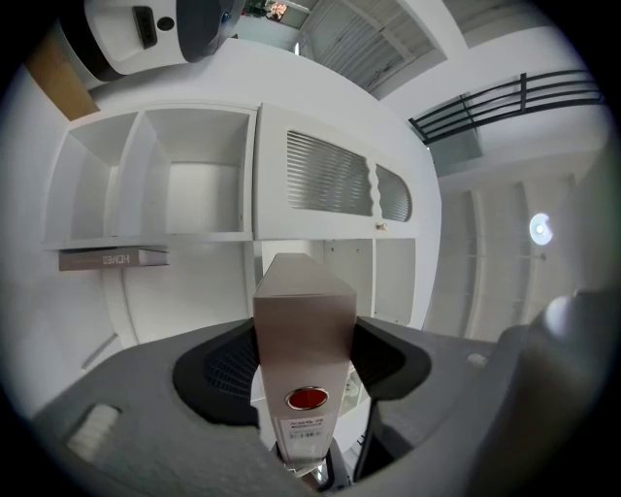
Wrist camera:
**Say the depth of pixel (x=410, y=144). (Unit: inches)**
Looks like 48.7 inches.

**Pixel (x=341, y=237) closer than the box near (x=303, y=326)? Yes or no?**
No.

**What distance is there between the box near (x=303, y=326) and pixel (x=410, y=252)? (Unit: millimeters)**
Roughly 691 millimeters.

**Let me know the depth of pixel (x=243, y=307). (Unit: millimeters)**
Approximately 467 millimeters.

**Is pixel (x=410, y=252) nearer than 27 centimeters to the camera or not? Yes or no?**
No.

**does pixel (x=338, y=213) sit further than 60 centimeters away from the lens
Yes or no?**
No.

